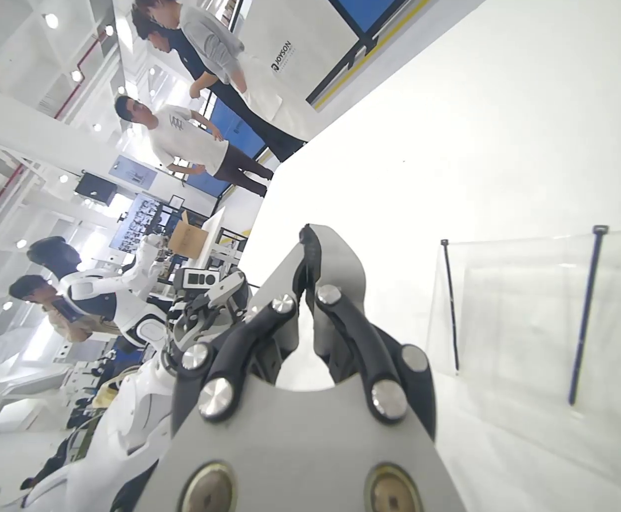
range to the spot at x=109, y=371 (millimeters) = 3321
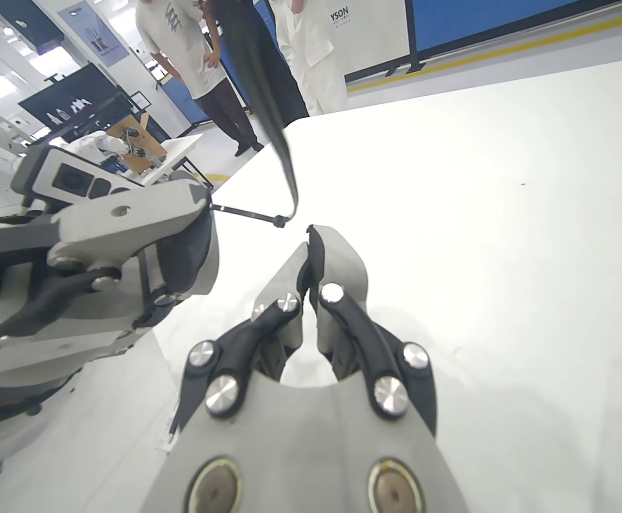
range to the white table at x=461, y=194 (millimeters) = 239
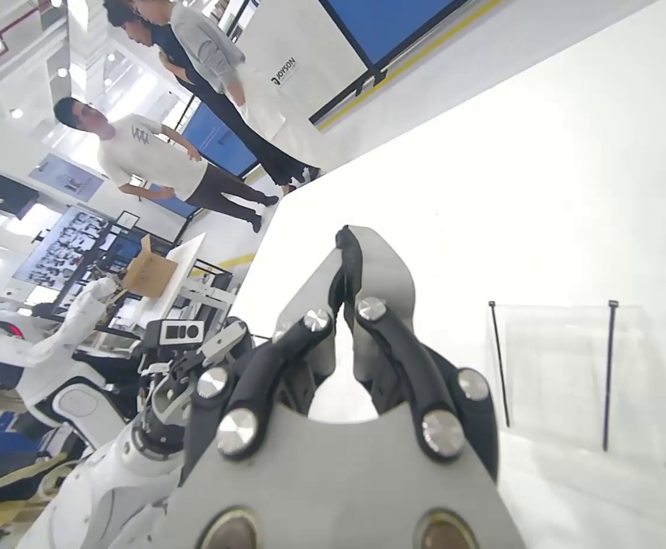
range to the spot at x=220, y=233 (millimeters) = 3336
